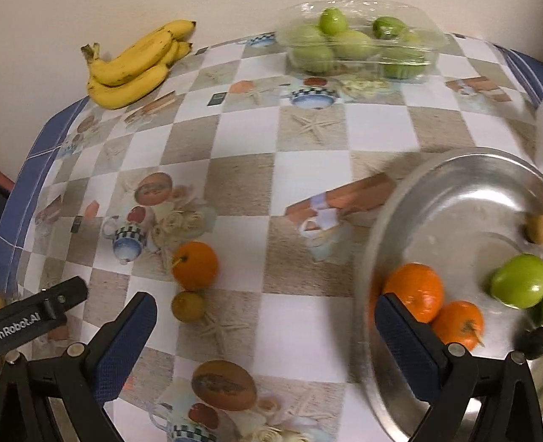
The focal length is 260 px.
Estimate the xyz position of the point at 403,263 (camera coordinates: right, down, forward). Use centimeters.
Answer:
(9.4, 3.0, 16.5)

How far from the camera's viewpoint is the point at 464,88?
214 millimetres

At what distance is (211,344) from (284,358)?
58mm

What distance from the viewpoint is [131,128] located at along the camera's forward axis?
0.314 m

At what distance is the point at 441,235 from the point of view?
16.7 centimetres

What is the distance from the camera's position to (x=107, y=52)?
360mm

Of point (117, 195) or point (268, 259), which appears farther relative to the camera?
point (117, 195)

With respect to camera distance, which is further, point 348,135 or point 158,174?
point 158,174

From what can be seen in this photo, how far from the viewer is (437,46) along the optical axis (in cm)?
18.0

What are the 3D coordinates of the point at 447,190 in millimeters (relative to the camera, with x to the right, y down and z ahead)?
(139, -24, 169)

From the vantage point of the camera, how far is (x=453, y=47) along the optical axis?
0.244 meters

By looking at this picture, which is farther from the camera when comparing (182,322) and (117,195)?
(117,195)

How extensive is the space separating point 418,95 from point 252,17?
282 millimetres

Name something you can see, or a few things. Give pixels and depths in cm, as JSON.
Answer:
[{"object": "shiny steel bowl", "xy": [455, 200], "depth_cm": 17.1}, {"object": "small dull brown fruit", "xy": [188, 305], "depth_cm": 17.5}, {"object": "glossy checked tablecloth", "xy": [307, 167], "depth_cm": 21.9}]

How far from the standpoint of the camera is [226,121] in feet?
0.867

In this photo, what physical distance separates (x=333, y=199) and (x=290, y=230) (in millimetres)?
43

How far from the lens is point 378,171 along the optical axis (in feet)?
0.662

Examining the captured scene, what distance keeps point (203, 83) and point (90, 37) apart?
319 millimetres
